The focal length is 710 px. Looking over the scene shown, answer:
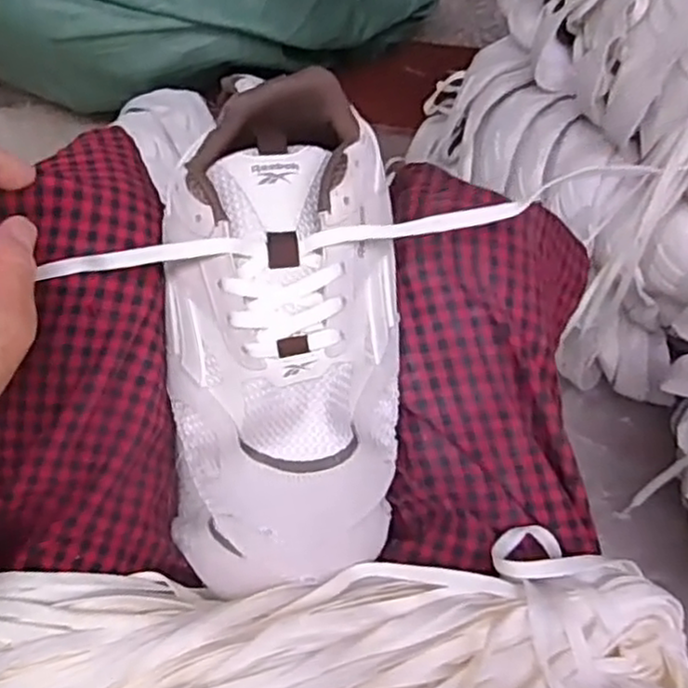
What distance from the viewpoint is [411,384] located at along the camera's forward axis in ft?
1.316

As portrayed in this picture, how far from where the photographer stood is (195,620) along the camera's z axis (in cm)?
32.5

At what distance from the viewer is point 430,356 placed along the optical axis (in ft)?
1.324

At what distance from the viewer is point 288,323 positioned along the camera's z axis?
35.2 cm

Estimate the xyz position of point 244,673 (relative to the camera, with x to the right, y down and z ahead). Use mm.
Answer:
(-45, 150, 305)

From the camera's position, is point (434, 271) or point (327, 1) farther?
point (327, 1)

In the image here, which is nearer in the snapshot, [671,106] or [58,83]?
[671,106]

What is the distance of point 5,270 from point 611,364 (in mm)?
763

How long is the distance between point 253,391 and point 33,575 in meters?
0.147

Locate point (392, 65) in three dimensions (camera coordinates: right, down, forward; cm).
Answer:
(6.4, -42.4, 116.7)

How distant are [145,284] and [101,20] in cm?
60.7

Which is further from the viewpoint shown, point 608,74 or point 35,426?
point 608,74

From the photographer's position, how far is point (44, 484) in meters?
0.332

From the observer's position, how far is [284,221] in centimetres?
36.5

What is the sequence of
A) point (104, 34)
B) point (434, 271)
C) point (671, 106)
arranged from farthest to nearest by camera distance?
1. point (104, 34)
2. point (671, 106)
3. point (434, 271)

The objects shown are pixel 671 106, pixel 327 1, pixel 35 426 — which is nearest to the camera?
pixel 35 426

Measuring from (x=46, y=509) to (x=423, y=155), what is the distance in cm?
72.8

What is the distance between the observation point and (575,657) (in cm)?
34.2

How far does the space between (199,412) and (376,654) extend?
0.150 meters

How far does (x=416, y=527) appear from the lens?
0.399 meters

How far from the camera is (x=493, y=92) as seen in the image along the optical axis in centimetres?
82.4

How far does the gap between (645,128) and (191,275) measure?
1.887ft

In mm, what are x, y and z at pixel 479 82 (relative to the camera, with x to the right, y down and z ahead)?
(138, -281, 841)
